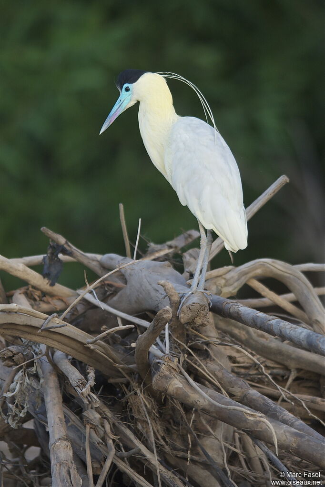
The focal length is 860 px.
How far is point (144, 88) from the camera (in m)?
1.78
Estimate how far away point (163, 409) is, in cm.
154.0
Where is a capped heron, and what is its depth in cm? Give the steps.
Pixel: (187, 161)
Edges: (133, 69), (236, 250)
Span in pixels = √((236 - 133)² + (250 - 69)²) = 208 px
Real span ≈ 42.0 cm
Distance from the camera = focal length × real span / span in pixels = 860 × 42.0 / 208 = 173.7 cm
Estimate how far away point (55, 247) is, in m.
1.79
